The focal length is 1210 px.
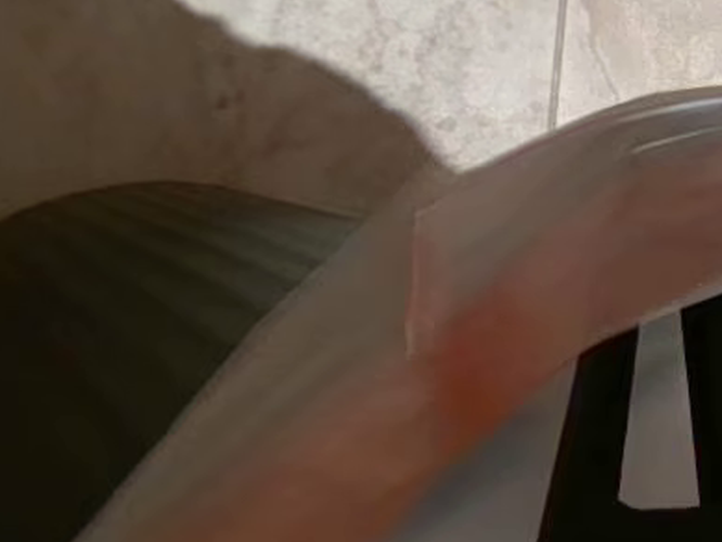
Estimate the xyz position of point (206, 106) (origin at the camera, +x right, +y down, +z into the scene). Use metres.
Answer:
(-0.046, -0.051, 0.388)

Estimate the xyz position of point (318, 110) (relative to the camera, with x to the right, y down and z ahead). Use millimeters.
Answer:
(-13, -53, 403)

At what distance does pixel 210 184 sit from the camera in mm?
395

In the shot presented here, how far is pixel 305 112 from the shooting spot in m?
0.40

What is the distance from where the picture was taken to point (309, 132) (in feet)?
1.33

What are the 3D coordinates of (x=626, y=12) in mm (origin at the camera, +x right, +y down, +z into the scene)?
(101, -99, 446)

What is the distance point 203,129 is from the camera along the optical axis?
389mm

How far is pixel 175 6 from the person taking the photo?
0.38 m

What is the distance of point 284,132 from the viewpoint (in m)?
0.40

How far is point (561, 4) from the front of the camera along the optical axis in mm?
434

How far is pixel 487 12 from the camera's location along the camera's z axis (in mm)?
422

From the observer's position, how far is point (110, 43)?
37.2cm
